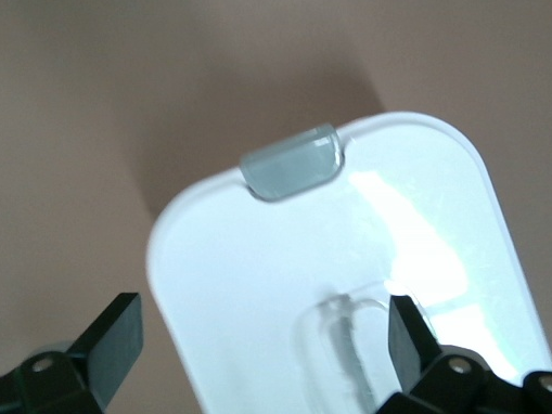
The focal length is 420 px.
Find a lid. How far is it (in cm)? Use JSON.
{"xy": [280, 257], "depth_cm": 28.1}
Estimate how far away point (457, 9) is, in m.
0.412
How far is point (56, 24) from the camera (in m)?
0.415
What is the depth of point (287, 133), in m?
0.426
